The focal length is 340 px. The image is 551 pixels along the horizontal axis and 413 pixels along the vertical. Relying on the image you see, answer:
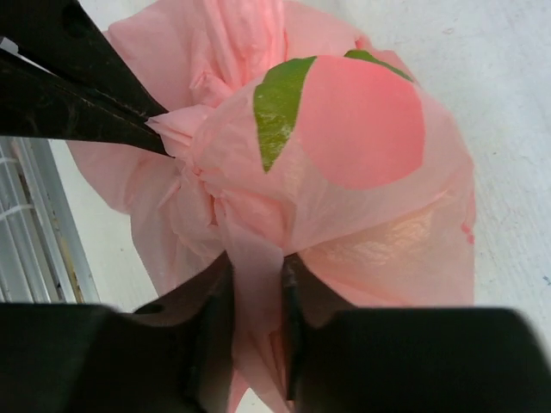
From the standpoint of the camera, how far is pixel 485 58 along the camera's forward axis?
24.4 cm

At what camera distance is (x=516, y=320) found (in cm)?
3.2

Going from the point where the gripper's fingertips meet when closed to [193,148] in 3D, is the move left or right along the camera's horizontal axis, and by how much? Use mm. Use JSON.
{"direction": "left", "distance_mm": 28}

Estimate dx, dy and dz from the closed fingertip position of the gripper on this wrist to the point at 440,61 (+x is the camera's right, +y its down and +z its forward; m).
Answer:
(0.130, -0.129, 0.100)

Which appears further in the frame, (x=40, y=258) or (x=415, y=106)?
(x=40, y=258)

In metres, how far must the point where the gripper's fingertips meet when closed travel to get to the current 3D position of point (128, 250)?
0.184

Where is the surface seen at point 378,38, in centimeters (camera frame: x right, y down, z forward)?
(7.9, -13.4, 25.7)

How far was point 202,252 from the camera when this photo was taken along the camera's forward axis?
5.72 inches

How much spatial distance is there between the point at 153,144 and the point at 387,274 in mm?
114

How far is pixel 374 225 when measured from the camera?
5.49 inches

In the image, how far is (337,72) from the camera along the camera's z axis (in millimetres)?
136

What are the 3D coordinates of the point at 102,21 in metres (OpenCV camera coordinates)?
(-0.154, -0.167, 0.291)

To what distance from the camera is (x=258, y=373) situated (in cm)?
12.8

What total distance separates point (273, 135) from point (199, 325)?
0.077 metres

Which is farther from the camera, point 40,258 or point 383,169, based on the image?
point 40,258

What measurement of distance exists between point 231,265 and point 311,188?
1.66 inches

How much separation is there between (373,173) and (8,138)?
0.350 metres

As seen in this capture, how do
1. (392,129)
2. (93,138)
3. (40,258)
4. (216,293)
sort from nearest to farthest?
1. (216,293)
2. (93,138)
3. (392,129)
4. (40,258)

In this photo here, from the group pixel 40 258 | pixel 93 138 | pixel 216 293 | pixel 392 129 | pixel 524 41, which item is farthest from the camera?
pixel 40 258

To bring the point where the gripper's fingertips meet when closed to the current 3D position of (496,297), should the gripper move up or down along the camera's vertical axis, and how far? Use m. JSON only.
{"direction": "down", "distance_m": 0.046}

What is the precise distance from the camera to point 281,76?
0.132 metres

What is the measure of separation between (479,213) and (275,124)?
191mm

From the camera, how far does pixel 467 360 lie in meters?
0.029

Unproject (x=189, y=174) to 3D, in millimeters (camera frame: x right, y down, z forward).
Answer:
(-36, -15, 139)

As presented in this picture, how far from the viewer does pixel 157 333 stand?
5.2 centimetres

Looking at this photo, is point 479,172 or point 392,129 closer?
point 392,129

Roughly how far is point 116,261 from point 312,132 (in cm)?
23.3
